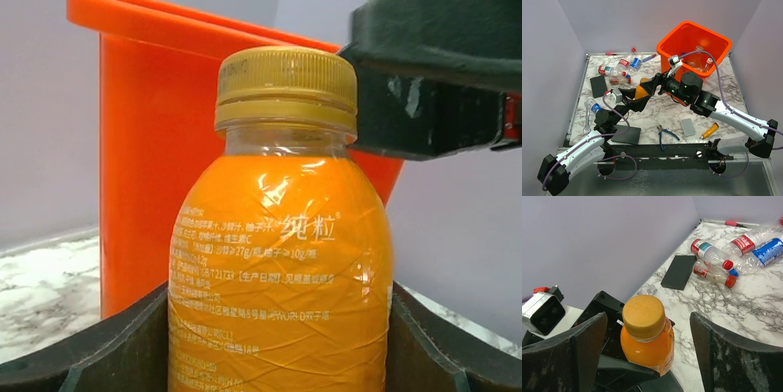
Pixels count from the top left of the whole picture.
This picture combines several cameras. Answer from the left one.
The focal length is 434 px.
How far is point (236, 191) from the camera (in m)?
0.101
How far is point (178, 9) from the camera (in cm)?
50.2
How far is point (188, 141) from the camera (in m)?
0.312
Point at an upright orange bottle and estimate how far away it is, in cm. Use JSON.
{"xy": [275, 294], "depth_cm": 9.5}
